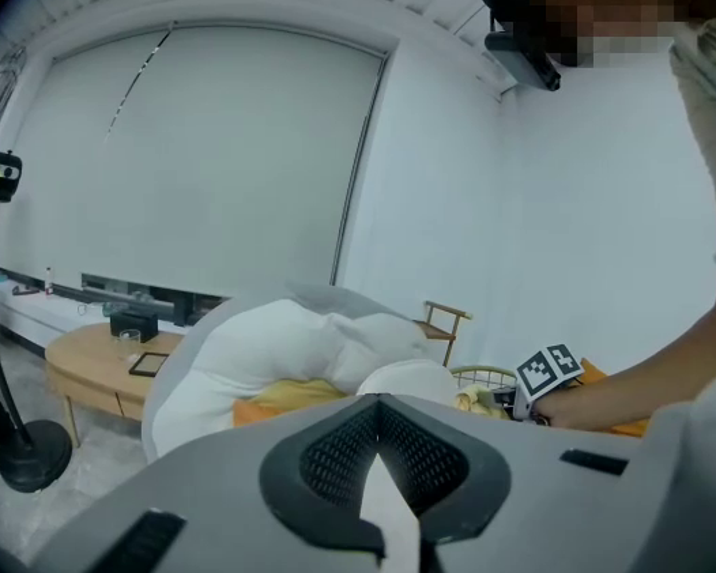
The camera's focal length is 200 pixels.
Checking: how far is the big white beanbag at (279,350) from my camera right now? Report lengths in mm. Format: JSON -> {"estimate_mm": 407}
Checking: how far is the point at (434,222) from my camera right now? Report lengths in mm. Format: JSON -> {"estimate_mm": 1153}
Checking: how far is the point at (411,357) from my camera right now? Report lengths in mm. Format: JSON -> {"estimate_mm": 488}
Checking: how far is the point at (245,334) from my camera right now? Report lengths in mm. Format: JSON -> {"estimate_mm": 389}
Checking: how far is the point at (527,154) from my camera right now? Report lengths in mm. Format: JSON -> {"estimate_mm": 1061}
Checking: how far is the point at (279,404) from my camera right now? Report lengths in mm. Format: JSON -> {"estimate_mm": 406}
